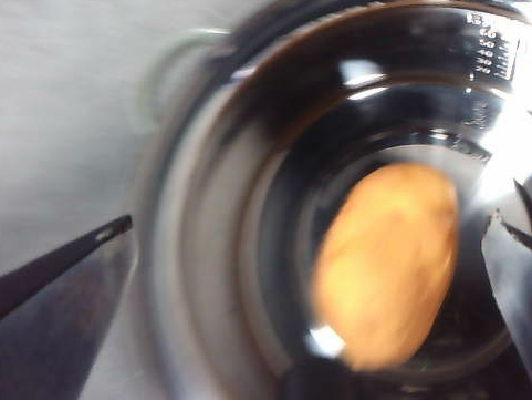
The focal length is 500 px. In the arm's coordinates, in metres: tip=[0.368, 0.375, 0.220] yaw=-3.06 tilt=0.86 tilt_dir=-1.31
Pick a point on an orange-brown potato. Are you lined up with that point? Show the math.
Orange-brown potato: pixel (383, 273)
Spot straight below the gripper: (354, 289)
Gap right in the picture ~ 0.013 m
Gap up in the picture ~ 0.006 m
Picture right, in the arm's axes = (cos(yaw), sin(yaw)) = (cos(-3.06), sin(-3.06)) = (-0.997, -0.082)
Picture up, in the arm's axes = (-sin(yaw), cos(yaw)) = (0.082, -0.997)
Move = gap right * picture right + gap up * picture up = 0.013 * (-0.997, -0.082) + 0.006 * (0.082, -0.997) = (-0.012, -0.007) m
Target = tip + move = (0.368, 0.375) + (-0.012, -0.007) = (0.356, 0.368) m
Length of the move = sqrt((-0.012)**2 + (-0.007)**2) = 0.014 m
Lined up (within 0.02 m)? 0.014 < 0.02, so yes
